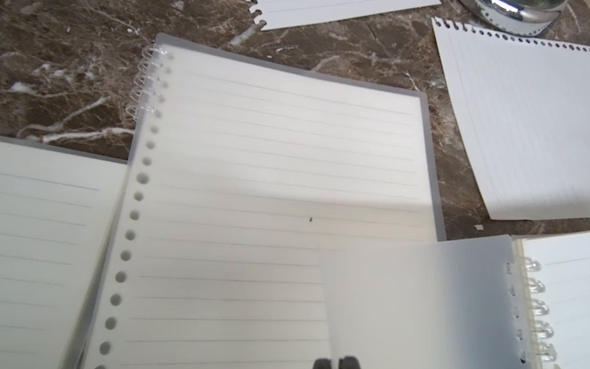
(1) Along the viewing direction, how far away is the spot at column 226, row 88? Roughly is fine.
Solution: About 210 mm.
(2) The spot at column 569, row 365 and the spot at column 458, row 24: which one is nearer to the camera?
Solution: It looks like the spot at column 569, row 365 is nearer.
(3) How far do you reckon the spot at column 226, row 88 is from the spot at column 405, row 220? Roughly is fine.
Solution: approx 136 mm
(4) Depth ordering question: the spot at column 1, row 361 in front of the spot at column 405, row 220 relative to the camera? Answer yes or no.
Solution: Yes
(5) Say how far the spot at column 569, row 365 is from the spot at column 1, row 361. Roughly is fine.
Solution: Just about 259 mm.
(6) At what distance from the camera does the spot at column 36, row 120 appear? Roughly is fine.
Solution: Looks like 192 mm.
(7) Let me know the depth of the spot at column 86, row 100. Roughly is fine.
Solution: Somewhere near 201 mm.
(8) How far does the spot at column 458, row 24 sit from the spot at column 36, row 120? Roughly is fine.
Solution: Close to 321 mm.
